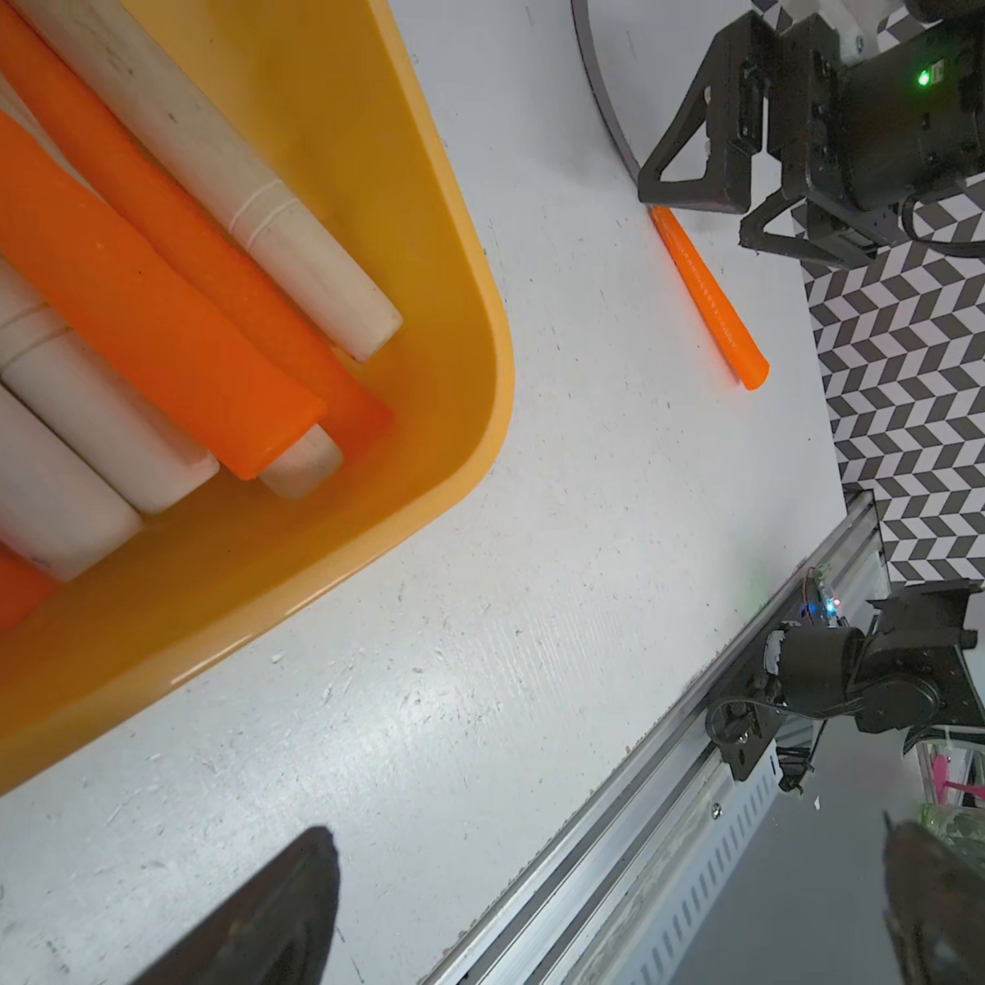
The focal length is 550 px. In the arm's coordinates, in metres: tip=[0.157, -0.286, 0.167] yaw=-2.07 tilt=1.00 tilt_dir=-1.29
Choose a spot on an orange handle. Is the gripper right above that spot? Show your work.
Orange handle: pixel (730, 336)
Spot straight below the gripper: (264, 721)
Error right in the image ≈ 0.299 m
Error up in the image ≈ 0.227 m
Image right, in the arm's axes = (cos(yaw), sin(yaw)) = (cos(-2.07), sin(-2.07)) = (-0.479, -0.878)
Image up, in the arm's axes = (-sin(yaw), cos(yaw)) = (0.878, -0.479)
Move = error right × image right + error up × image up = 0.299 × (-0.479, -0.878) + 0.227 × (0.878, -0.479) = (0.056, -0.371) m
Target = tip + move = (0.157, -0.286) + (0.056, -0.371) = (0.213, -0.657) m
Distance to move = √(0.056² + (-0.371)²) = 0.375 m
Lined up (within 0.02 m)? 0.375 ≥ 0.02, so no
